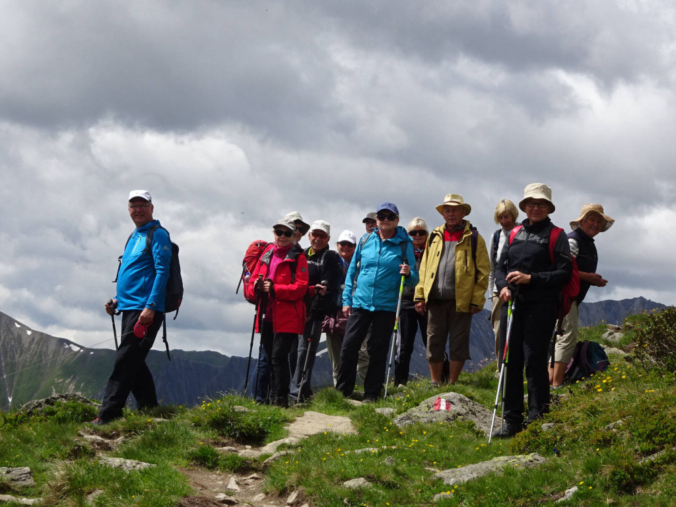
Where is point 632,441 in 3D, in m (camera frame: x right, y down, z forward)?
(3.29, 2.09, 7.14)

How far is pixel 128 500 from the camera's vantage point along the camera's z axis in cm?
655

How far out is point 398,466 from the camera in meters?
7.66

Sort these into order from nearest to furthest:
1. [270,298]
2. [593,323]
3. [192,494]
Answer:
[192,494] → [270,298] → [593,323]

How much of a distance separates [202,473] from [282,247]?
4.09 metres

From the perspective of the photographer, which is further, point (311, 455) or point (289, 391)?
point (289, 391)

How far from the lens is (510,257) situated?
9000 millimetres

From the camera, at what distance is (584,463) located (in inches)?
266

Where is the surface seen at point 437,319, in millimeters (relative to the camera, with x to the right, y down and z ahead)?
(1785, 1192, 11508)

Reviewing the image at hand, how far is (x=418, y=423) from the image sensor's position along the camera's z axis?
9391 millimetres

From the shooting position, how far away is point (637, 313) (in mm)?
19266

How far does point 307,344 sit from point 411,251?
2884mm

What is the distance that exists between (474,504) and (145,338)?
5625 millimetres

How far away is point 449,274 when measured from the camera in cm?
1136

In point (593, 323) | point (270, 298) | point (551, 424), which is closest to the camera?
point (551, 424)

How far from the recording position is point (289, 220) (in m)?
11.0

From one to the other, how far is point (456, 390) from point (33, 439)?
21.9ft

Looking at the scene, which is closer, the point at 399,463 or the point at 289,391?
the point at 399,463

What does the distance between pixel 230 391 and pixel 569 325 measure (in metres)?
6.15

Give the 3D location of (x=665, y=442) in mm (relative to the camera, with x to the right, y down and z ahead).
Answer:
(3507, 2028, 6867)

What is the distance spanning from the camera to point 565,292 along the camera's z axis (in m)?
8.85

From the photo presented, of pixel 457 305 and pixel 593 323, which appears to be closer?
pixel 457 305

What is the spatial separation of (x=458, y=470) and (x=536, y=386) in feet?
6.60
